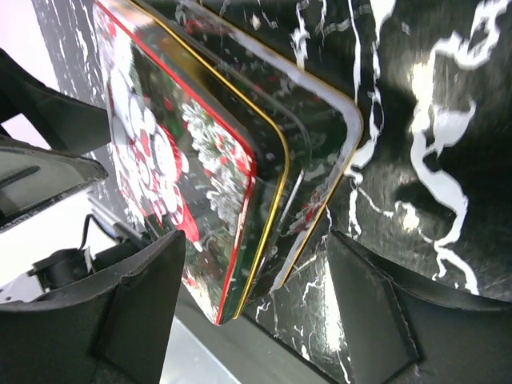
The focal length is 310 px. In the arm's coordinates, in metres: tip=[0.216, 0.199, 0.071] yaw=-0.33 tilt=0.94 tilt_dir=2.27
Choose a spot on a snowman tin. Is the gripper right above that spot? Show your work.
Snowman tin: at (234, 144)
Spot straight below the gripper: (255, 236)
Gap right in the picture ≈ 0.004 m
Gap up in the picture ≈ 0.048 m
Picture right, in the arm's axes = (cos(yaw), sin(yaw)) = (cos(-0.33), sin(-0.33)) = (0.946, -0.324)
Picture up, in the arm's axes = (-sin(yaw), cos(yaw)) = (0.324, 0.946)
Move = gap right · picture right + gap up · picture up = 0.004 · (0.946, -0.324) + 0.048 · (0.324, 0.946) = (0.019, 0.044) m
Target = tip + move = (0.216, 0.199) + (0.019, 0.044) = (0.235, 0.243) m
Length of the move = √(0.019² + 0.044²) = 0.048 m
Lined up (within 0.02 m)? 0.048 ≥ 0.02, so no
